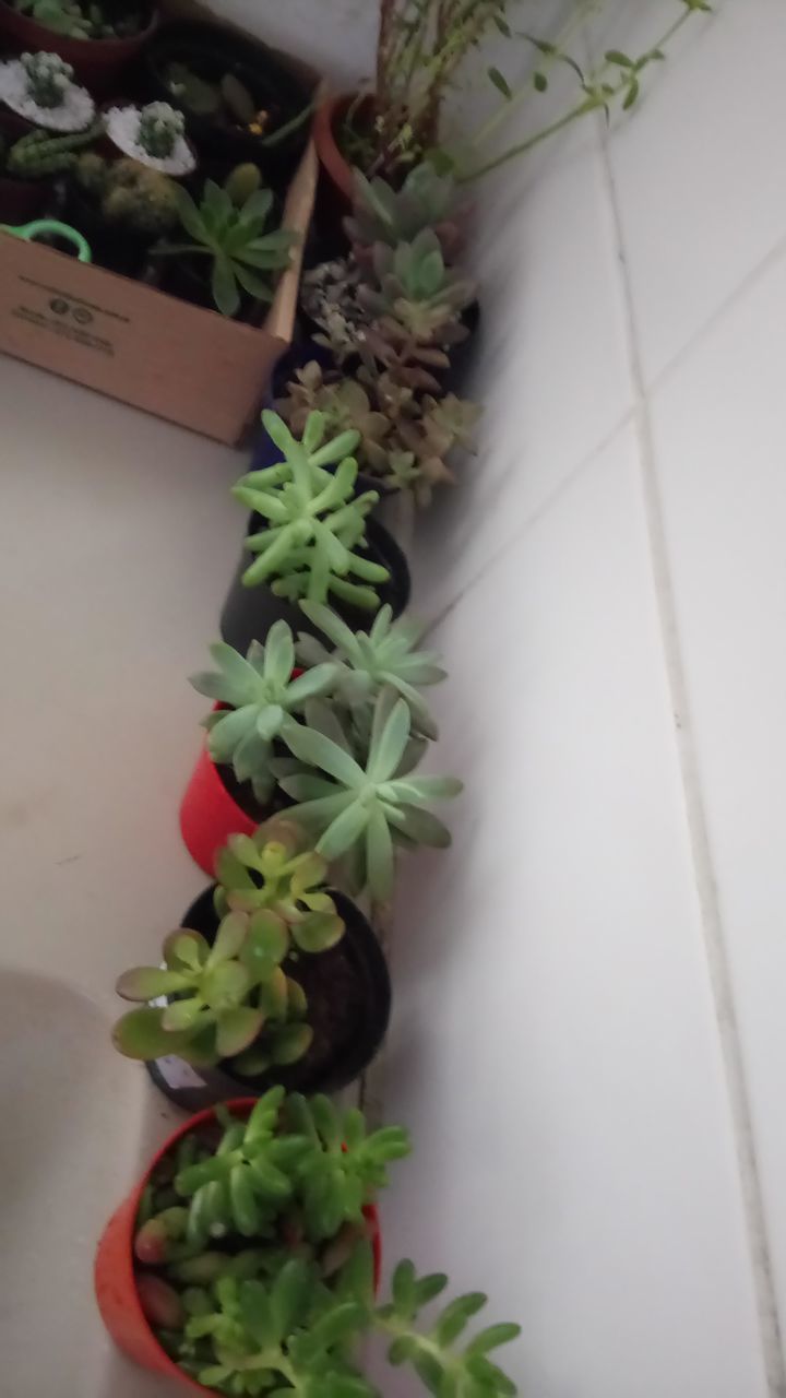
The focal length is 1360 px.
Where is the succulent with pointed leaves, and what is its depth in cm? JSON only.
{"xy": [362, 790], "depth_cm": 52.8}
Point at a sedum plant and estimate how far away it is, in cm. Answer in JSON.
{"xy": [237, 974], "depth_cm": 46.3}
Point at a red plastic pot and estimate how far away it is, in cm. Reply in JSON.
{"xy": [124, 1277], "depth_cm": 45.9}
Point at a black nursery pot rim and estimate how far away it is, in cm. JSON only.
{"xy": [338, 1063], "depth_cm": 51.8}
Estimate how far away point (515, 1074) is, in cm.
47.8
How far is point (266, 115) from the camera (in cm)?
78.1
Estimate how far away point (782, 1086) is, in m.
0.382
